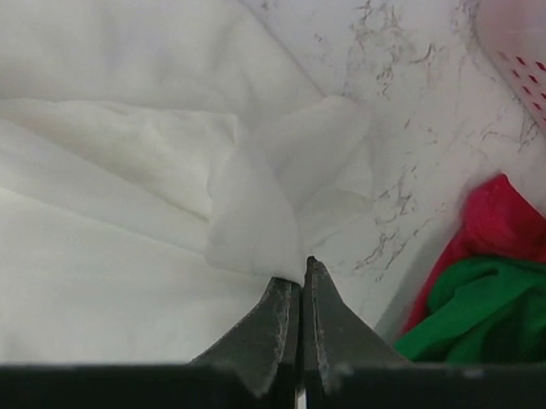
From the camera, how far is the surface at [246, 147]?
Answer: 18.5 cm
Of the surface at [295, 283] and the surface at [194, 85], which is a longer way from the camera?
Answer: the surface at [194, 85]
distance from the surface at [246, 147] to the surface at [180, 222]?
Answer: 3.6 cm
The surface at [469, 127] vs the surface at [180, 222]: is the first one nearer the camera? Reply YES or NO.
Answer: NO
What's the distance to the surface at [264, 343] from the camera position?
Answer: 8.7 cm
How far are the surface at [469, 127] and the surface at [85, 8] from each other?
Answer: 17.2 cm
